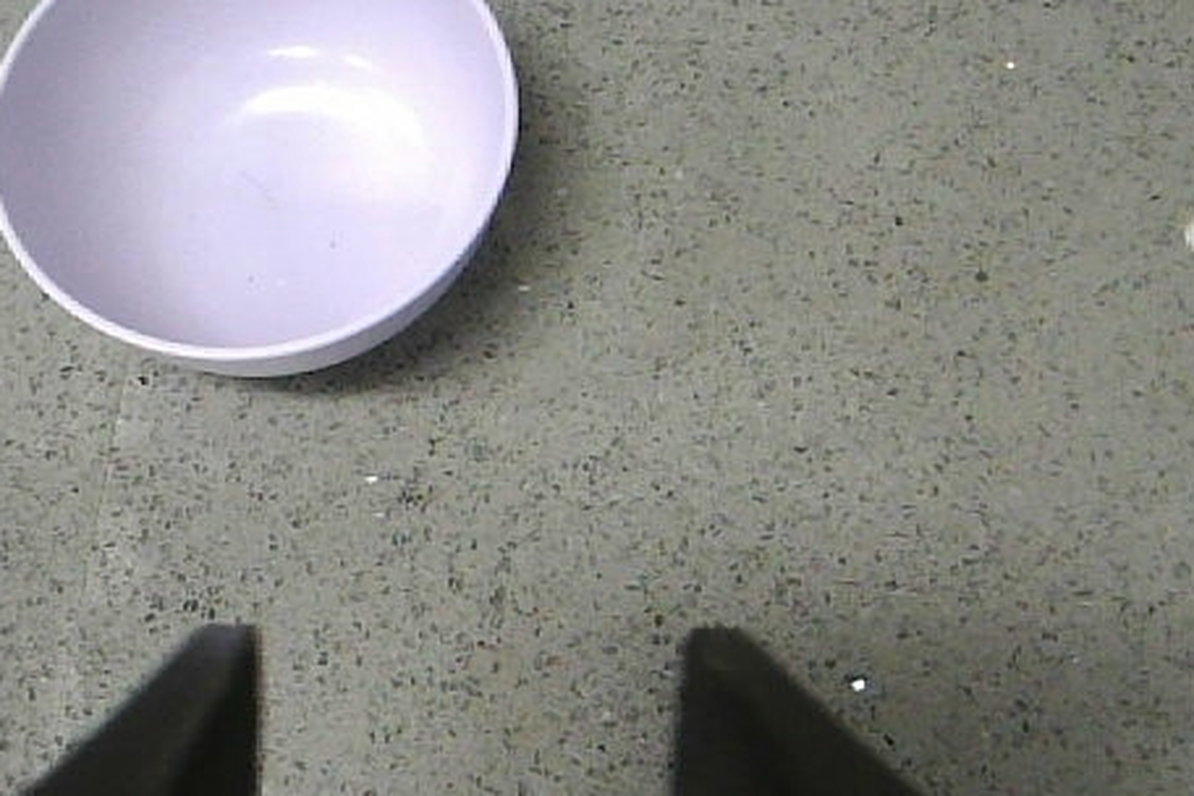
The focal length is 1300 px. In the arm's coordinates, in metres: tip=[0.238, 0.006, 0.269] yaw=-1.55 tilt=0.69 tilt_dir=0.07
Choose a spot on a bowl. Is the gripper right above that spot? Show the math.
Bowl: at (252, 124)
Going straight down, the gripper lands at: (488, 792)
Offset right in the picture ≈ -0.068 m
Offset up in the picture ≈ 0.182 m
Picture right, in the arm's axes = (cos(yaw), sin(yaw)) = (cos(-1.55), sin(-1.55)) = (0.021, -1.000)
Picture up, in the arm's axes = (-sin(yaw), cos(yaw)) = (1.000, 0.021)
Move = offset right × picture right + offset up × picture up = -0.068 × (0.021, -1.000) + 0.182 × (1.000, 0.021) = (0.181, 0.072) m
New position = tip + move = (0.238, 0.006) + (0.181, 0.072) = (0.419, 0.078) m
Length of the move = √(0.181² + 0.072²) = 0.195 m
Lined up (within 0.02 m)? 0.195 ≥ 0.02, so no
